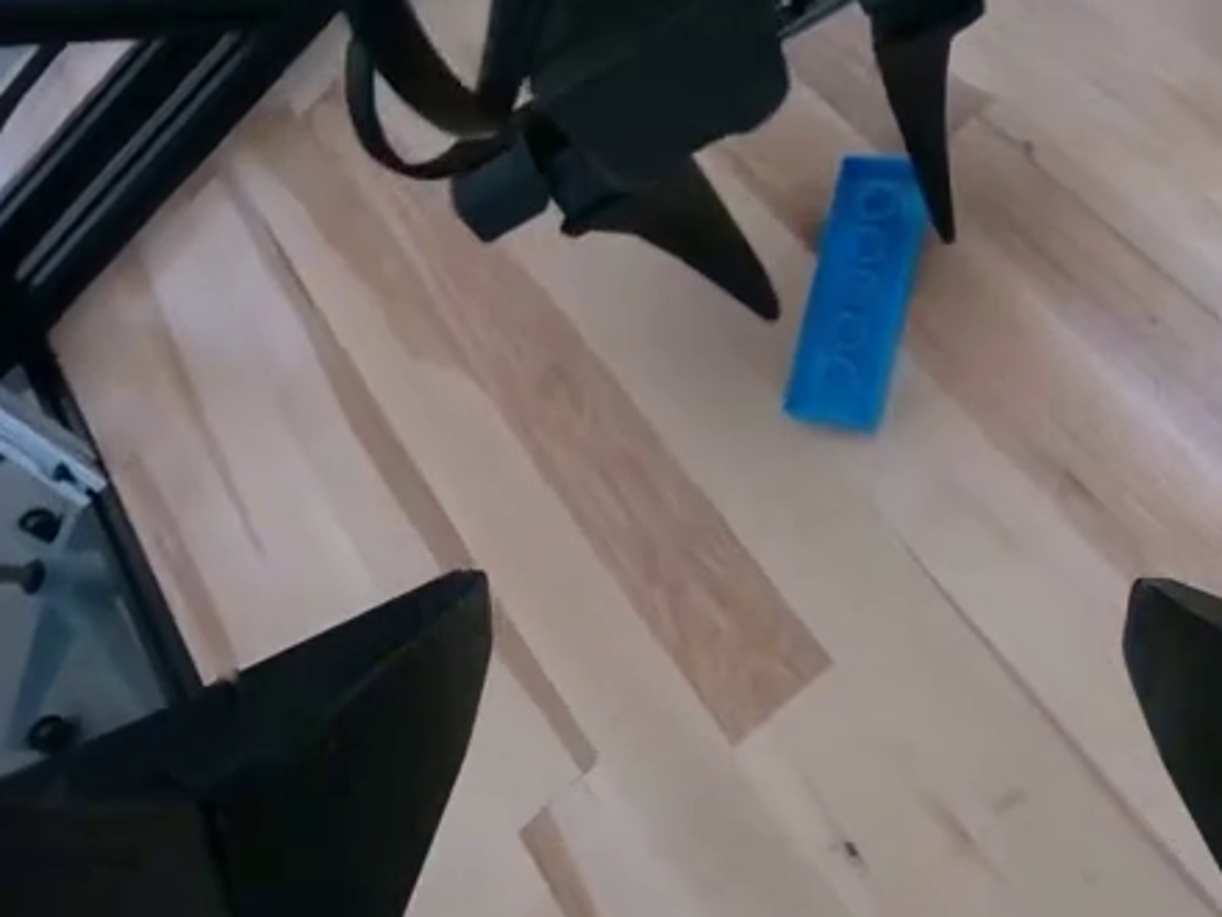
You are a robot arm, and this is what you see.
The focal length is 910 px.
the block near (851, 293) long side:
3.9in
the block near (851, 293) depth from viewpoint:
12.2in
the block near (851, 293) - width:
1.4in
